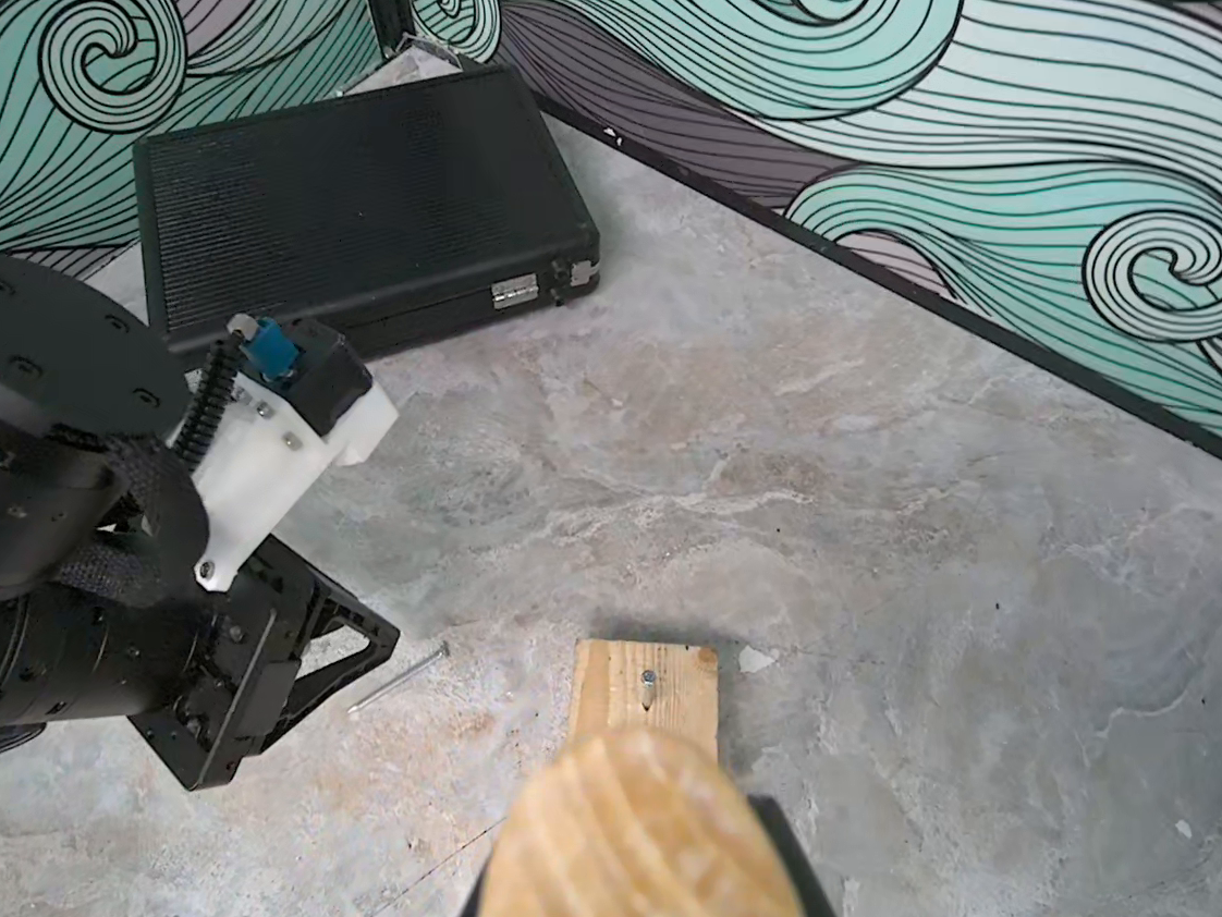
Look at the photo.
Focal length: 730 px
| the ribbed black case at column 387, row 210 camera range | 53 centimetres |
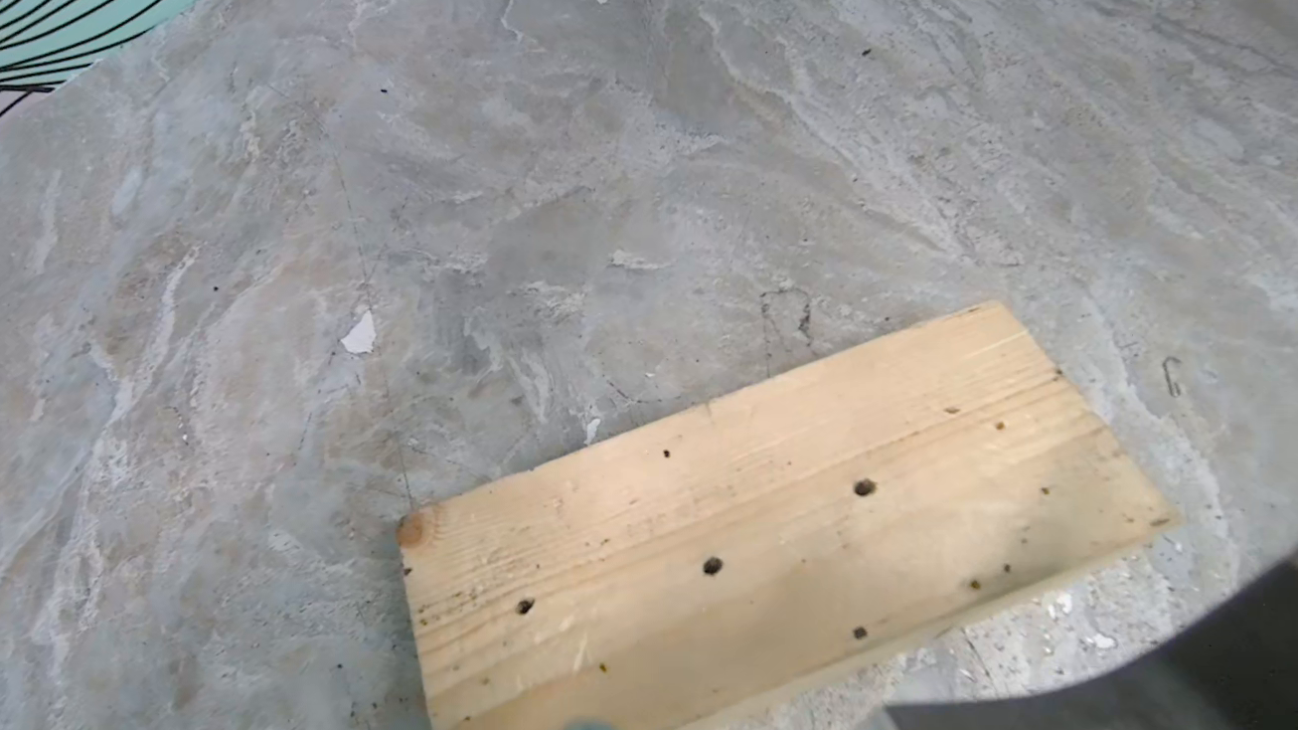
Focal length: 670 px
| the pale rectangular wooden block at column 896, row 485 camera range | 19 centimetres |
